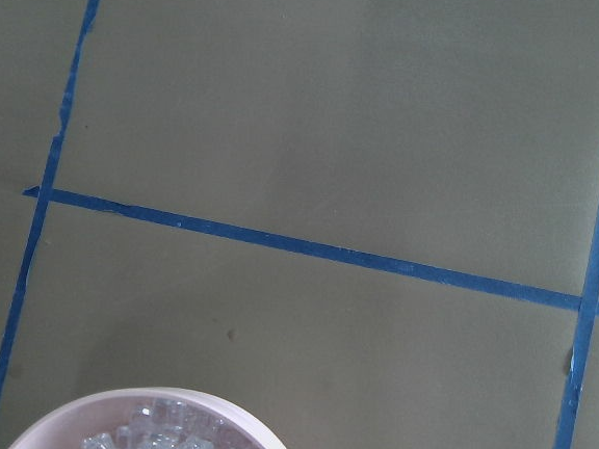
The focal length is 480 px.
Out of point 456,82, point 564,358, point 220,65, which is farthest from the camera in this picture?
point 220,65

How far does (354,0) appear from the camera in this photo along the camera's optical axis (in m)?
0.36

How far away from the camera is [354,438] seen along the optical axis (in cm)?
32.8

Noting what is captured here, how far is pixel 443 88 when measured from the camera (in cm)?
34.2

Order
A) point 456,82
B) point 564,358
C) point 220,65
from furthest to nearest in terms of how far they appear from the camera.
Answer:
1. point 220,65
2. point 456,82
3. point 564,358

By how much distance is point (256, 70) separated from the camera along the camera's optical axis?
1.197 feet

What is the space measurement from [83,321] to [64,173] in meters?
0.12

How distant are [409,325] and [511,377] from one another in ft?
0.24

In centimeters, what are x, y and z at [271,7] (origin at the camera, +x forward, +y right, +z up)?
(36.8, -2.1, 16.4)

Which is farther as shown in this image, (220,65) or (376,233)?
(220,65)

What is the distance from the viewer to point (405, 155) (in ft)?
1.12

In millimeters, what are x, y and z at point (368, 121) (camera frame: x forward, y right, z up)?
(348, 50, 75)

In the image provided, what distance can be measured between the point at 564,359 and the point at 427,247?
0.376 feet

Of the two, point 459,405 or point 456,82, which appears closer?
point 459,405

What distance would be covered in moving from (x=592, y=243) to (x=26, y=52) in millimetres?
451

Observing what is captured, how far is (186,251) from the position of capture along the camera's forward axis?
360 mm

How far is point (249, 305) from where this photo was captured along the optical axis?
1.143 ft

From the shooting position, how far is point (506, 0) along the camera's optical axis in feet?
1.12

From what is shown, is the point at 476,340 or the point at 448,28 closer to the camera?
the point at 476,340

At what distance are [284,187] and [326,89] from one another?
78mm

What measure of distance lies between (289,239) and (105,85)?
0.19 metres

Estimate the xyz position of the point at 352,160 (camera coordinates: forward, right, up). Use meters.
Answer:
(0.347, 0.038, 0.046)

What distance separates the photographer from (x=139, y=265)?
364 millimetres
